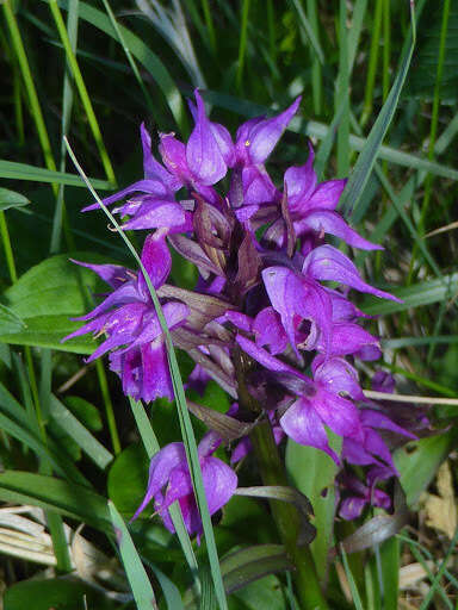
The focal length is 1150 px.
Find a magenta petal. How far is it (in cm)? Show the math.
Location: (338, 271)
Endpoints: (308, 254), (398, 302)
Size in the image = sqrt((398 - 308)^2 + (302 - 254)^2) = 102 px
Physical size: about 1.4 cm
Depth = focal length * physical size / size in the image = 1150 * 1.4 / 102 = 15.8 cm
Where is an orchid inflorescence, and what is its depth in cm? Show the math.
Location: (245, 309)
Endpoints: (195, 94), (345, 516)
Size in the image = sqrt((345 - 195)^2 + (516 - 94)^2) = 448 px
Physical size: about 6.2 cm
Depth = focal length * physical size / size in the image = 1150 * 6.2 / 448 = 15.9 cm
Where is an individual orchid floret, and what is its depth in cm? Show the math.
Location: (136, 323)
Endpoints: (136, 398), (147, 237)
Size in the image = sqrt((147 - 136)^2 + (398 - 237)^2) = 161 px
Physical size: about 2.2 cm
Depth = focal length * physical size / size in the image = 1150 * 2.2 / 161 = 15.7 cm
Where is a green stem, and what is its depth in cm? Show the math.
Location: (107, 406)
Endpoints: (98, 360), (117, 454)
Size in the image = sqrt((117 - 98)^2 + (454 - 360)^2) = 96 px
Physical size: about 1.7 cm
Depth = focal length * physical size / size in the image = 1150 * 1.7 / 96 = 20.4 cm
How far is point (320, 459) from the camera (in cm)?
19.0
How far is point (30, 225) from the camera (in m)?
0.229
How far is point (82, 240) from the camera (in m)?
0.231
